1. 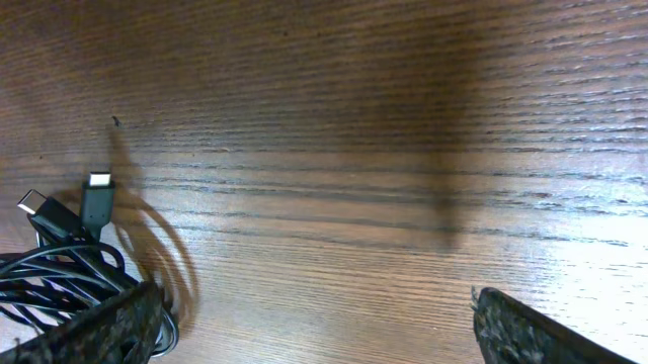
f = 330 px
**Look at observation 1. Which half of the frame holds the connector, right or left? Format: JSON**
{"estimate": "left"}

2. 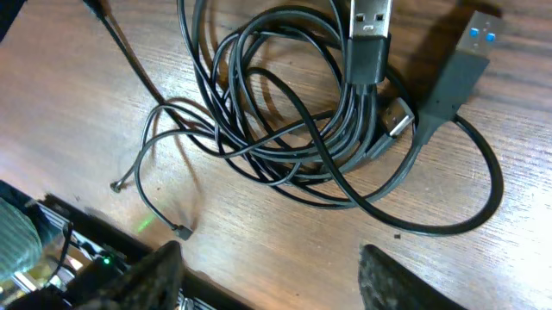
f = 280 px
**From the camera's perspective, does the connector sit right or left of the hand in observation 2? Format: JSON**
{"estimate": "right"}

